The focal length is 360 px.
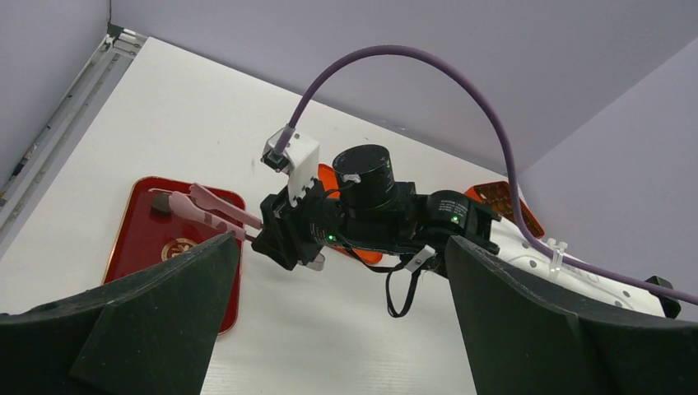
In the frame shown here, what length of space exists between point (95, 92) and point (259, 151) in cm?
30.6

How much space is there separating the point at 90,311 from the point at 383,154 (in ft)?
0.954

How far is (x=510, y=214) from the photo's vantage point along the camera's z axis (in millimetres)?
945

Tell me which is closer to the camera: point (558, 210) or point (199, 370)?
point (199, 370)

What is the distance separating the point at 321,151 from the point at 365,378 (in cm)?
46.5

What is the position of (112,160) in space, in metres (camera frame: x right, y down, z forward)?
(-0.379, -0.065, 0.555)

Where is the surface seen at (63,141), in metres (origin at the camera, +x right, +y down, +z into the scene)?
(-0.462, -0.096, 0.562)

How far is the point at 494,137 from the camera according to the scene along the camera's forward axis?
1.053 metres

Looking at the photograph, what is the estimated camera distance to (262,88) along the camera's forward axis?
82.4 cm

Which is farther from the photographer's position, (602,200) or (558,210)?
(558,210)

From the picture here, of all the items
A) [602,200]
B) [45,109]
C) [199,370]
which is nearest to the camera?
[199,370]

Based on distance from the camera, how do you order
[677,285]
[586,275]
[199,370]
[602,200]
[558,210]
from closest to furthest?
[199,370]
[586,275]
[677,285]
[602,200]
[558,210]

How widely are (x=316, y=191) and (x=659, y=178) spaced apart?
2.815ft

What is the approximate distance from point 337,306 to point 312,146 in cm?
31.0

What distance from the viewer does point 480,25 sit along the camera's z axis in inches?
30.77

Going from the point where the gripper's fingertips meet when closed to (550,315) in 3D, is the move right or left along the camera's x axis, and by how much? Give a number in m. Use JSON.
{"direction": "right", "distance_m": 0.044}

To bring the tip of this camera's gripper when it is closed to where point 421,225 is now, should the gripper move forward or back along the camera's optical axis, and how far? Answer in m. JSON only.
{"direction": "forward", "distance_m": 0.200}

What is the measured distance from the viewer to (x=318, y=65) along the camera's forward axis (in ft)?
2.736

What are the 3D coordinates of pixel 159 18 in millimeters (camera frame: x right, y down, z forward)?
(-400, -376, 726)

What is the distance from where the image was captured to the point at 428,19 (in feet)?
2.506

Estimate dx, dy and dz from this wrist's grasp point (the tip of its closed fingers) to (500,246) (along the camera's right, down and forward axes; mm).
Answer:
(143, 26, 187)

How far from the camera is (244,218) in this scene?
505 millimetres

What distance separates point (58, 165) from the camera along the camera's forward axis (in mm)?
526

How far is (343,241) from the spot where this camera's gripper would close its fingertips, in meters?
0.241

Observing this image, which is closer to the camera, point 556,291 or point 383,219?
point 556,291

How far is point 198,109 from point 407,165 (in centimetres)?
50.2

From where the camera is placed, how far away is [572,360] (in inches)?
2.50
